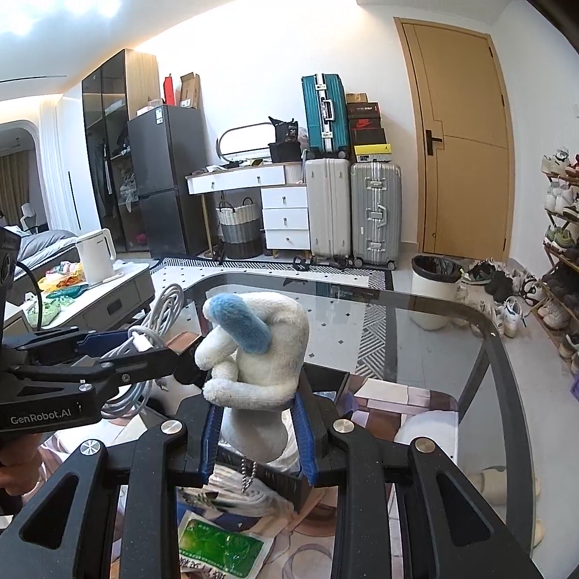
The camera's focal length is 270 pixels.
**Question:** I'd like to know the distance between the small plush toy at (254, 350) and the white kettle at (98, 254).
**Answer:** Approximately 120.8 cm

**Question:** Which one is more distant from the lens: the small plush toy or the black box at (355, 109)?
**Answer:** The black box

**Question:** I need the width of the small plush toy.
**Answer:** Approximately 3.9 cm

**Question:** So how far away from us is the white kettle in this picture?
**Answer:** Approximately 104.9 cm

